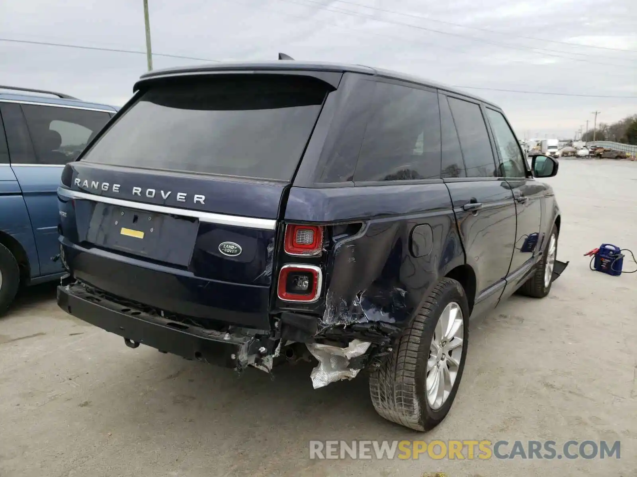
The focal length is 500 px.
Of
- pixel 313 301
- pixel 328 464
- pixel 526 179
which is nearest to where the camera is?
pixel 313 301

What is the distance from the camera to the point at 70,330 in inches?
164

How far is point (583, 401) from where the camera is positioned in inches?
127

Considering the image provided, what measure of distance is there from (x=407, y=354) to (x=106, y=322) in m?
1.54

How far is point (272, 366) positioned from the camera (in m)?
2.29

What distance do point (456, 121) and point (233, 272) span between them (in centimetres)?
196

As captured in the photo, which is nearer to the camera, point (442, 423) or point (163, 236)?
point (163, 236)

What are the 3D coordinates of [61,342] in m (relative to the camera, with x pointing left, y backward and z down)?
(2.02, -3.92, 0.82)

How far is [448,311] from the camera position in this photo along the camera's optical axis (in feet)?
9.47

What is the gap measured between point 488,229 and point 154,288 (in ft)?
7.03

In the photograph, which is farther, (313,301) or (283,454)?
(283,454)

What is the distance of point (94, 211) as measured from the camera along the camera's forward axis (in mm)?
2629

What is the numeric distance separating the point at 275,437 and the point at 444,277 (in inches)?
51.0

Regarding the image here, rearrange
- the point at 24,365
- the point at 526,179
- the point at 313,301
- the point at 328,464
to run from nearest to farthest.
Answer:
the point at 313,301 → the point at 328,464 → the point at 24,365 → the point at 526,179

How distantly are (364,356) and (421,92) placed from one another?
5.20 feet

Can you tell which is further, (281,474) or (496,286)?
(496,286)

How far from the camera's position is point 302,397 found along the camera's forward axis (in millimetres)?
3191

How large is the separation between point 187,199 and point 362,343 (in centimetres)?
103

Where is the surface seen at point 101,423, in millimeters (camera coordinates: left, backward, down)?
(1233, -2838, 1052)

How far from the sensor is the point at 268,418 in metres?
2.94

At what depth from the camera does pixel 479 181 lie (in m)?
3.36

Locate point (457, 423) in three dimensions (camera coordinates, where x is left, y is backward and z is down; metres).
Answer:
(-0.83, -2.96, 1.10)

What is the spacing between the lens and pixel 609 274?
6.52 meters
